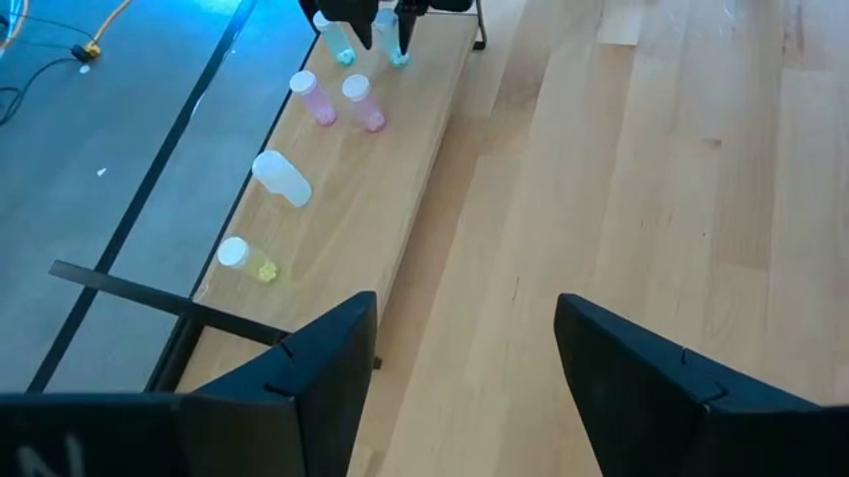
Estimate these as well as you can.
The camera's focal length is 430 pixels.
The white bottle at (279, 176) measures three centimetres across.
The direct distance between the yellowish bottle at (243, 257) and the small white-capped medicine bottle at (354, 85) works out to nineteen centimetres.
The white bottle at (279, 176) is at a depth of forty centimetres.
